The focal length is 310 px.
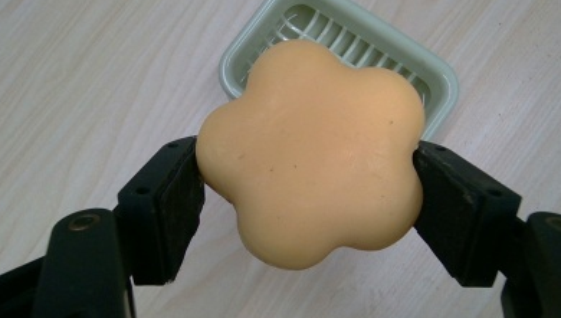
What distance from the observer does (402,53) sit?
17.9cm

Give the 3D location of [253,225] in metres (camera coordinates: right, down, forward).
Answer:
(-0.007, 0.017, 0.078)

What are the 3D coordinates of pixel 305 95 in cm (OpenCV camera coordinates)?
(0.7, -1.7, 8.3)

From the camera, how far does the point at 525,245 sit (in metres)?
0.065

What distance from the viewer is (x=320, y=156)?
0.262 ft

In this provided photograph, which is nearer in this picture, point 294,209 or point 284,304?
point 294,209

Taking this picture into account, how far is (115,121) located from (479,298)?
260 millimetres

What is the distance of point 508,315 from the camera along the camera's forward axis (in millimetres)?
67

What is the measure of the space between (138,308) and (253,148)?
0.574 ft

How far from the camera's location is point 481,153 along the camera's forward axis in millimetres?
195

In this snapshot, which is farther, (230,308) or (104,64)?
(104,64)

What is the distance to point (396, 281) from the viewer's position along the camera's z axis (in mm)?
190

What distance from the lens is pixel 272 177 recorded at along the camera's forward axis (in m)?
0.079

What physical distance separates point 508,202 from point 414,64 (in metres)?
0.131

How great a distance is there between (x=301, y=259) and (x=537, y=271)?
0.156 feet

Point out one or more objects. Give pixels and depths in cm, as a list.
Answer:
- flower-shaped orange soap (311, 148): 8.0 cm

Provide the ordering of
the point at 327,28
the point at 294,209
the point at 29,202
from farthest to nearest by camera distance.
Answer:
the point at 29,202
the point at 327,28
the point at 294,209

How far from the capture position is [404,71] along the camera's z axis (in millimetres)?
186
